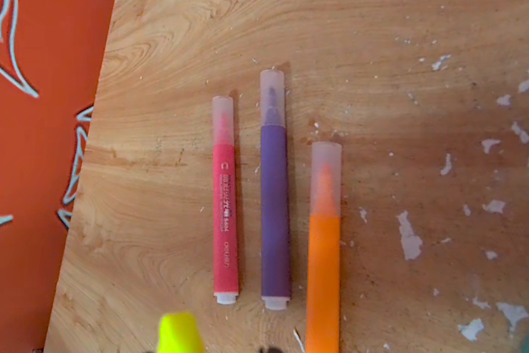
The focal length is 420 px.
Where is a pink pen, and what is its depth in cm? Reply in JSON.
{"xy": [223, 103], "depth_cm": 31.5}
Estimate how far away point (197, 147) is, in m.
0.35
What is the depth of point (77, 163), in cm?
63.0
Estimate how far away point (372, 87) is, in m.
0.22
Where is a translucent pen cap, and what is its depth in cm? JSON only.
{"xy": [327, 151], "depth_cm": 22.3}
